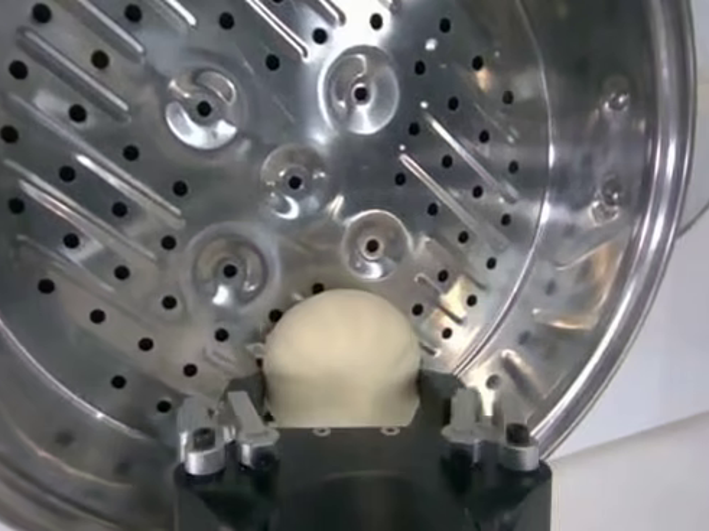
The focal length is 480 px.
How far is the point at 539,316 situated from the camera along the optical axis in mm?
254

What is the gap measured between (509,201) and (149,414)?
0.217 meters

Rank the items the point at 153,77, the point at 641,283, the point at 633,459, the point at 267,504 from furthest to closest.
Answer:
the point at 633,459, the point at 641,283, the point at 153,77, the point at 267,504

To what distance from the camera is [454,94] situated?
0.792ft

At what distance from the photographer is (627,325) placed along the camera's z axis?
0.216 metres

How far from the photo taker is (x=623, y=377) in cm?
53.4

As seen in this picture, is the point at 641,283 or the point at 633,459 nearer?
the point at 641,283

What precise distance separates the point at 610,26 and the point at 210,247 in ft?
0.641

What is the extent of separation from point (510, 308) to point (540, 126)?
9.9 centimetres

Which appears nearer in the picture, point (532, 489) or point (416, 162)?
point (532, 489)

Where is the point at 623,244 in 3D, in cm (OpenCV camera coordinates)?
(12.1, -0.9, 22.2)

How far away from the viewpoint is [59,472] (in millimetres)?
175

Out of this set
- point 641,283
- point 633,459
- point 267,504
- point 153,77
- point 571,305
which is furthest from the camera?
point 633,459

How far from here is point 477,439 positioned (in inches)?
6.16

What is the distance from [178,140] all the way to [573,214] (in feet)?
0.644

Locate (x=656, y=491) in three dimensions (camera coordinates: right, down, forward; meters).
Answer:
(0.300, 0.225, 0.486)

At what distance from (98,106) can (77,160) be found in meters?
0.024

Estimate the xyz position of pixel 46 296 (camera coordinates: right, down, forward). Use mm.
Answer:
(-135, 14, 198)

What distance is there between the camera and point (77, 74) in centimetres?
18.3

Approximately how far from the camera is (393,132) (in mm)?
235

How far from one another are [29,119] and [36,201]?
33 mm

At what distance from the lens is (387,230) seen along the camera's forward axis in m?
0.244

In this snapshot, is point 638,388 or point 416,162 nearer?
point 416,162
